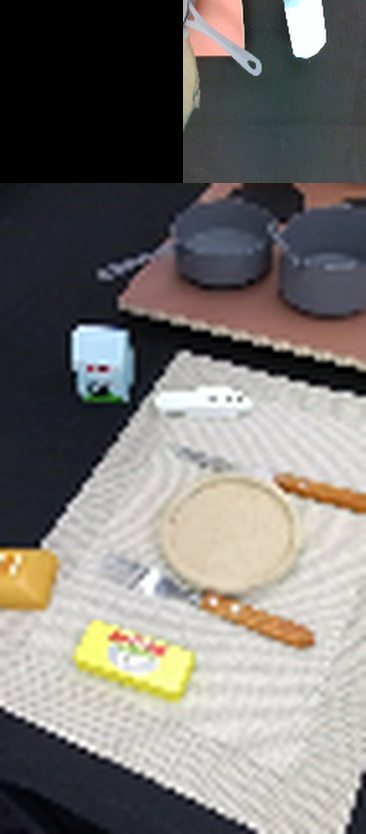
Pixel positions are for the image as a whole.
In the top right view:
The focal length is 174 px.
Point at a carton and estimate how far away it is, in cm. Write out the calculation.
Location: (305, 29)
Opposite edges: (289, 30), (323, 25)
Size in the image = sqrt((323 - 289)^2 + (30 - 25)^2) = 34 px
Actual size ≈ 5.1 cm
Distance = focal length * actual size / size in the image = 174 * 5.1 / 34 = 26.1 cm
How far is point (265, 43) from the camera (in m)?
0.330
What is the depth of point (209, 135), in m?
0.379
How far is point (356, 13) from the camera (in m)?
0.315
